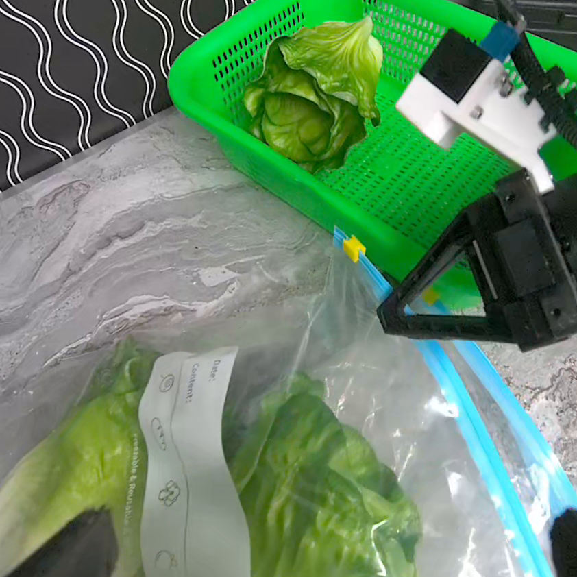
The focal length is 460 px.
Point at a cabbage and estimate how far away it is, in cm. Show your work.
Position in the image: (311, 100)
Endpoints: (249, 113), (378, 84)
Size in pixels = √((378 - 249)² + (113 - 84)²) = 132 px
Actual size ≈ 12.3 cm
Distance = focal length × actual size / size in pixels = 460 × 12.3 / 132 = 42.9 cm
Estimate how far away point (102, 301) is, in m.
0.414
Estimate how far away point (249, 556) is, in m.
0.219
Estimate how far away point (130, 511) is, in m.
0.245
